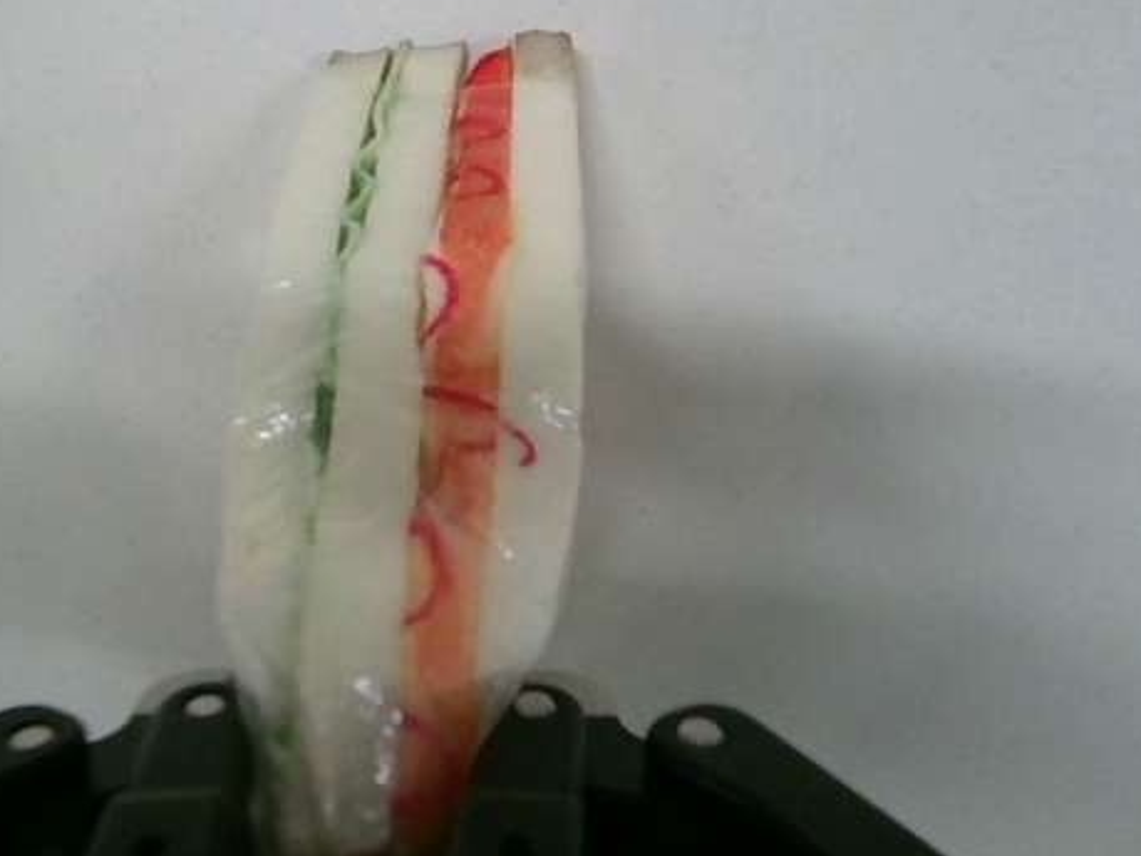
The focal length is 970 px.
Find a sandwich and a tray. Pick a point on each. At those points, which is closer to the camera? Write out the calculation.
Sandwich: pixel (410, 432), depth ≈ 12.2 cm
Tray: pixel (956, 207), depth ≈ 18.9 cm
Comparison: 12.2 < 18.9
Answer: sandwich
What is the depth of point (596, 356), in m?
0.199
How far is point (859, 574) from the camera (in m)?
0.203
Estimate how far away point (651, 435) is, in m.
0.201
